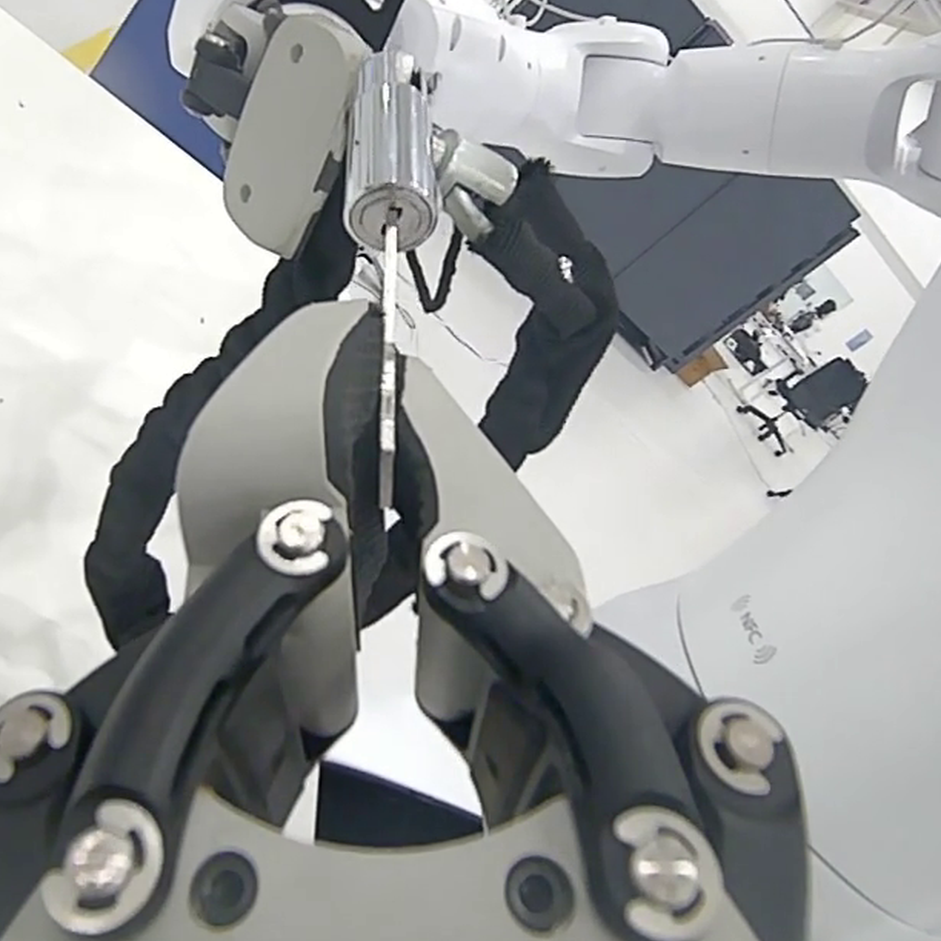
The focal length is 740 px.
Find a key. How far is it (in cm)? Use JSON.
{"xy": [389, 414], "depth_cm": 11.8}
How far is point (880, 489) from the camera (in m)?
0.343
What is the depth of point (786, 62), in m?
0.501
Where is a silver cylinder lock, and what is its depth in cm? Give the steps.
Pixel: (386, 157)
Edge pixels: (345, 152), (435, 152)
Size in pixels = 435 - 345 = 90 px
Actual size ≈ 1.9 cm
Distance from the camera = focal length × actual size / size in pixels = 740 × 1.9 / 90 = 15.6 cm
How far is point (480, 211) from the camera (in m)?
0.186
